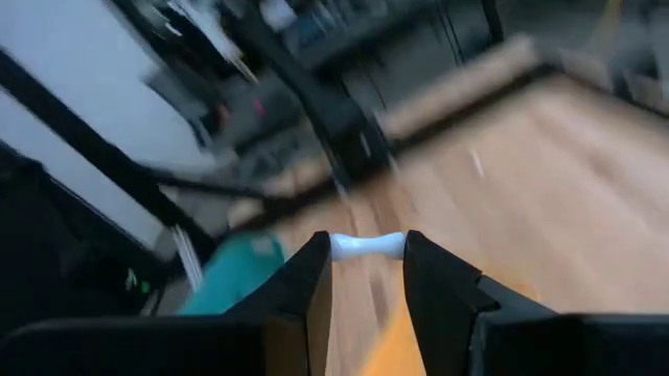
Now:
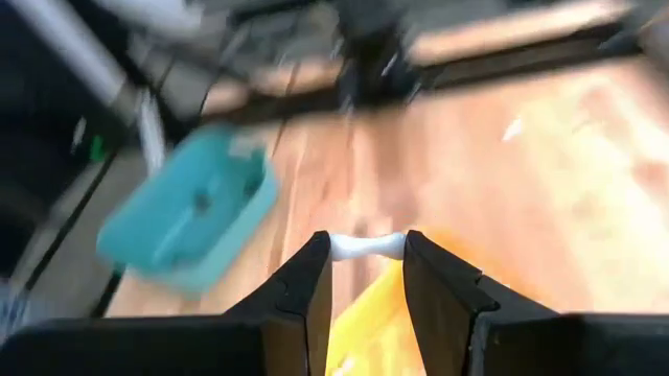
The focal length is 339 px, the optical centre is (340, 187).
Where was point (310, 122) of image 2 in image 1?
[314, 211]
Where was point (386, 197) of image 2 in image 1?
hidden
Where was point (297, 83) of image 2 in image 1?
[300, 182]
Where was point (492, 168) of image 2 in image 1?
[473, 201]
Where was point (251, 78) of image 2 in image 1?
[265, 190]
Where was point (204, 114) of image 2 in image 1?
[231, 230]
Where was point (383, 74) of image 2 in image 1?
[368, 155]
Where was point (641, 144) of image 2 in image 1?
[586, 144]
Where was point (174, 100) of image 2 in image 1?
[206, 228]
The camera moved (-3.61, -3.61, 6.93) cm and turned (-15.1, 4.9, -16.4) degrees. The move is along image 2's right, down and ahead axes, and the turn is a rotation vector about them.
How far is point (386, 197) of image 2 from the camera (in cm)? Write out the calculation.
In image 1: hidden, so can't triangulate
Estimated depth: about 42.7 cm
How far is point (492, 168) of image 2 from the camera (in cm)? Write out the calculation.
In image 1: (473, 201)
Lens distortion: small
Without the rotation = (473, 201) rotated by (15.1, -4.9, 16.4) degrees = (445, 145)
Parallax in x = 445 - 492 = -47 px
Pixels from centre = 445 - 340 = 105 px
Depth = (focal length * move right - pixels from centre * move ahead) / parallax = (339 * (-3.61) - 105 * 6.93) / (-47) = (-1223.79 - 727.65) / (-47) = -1951.44 / (-47) = 41.5 cm
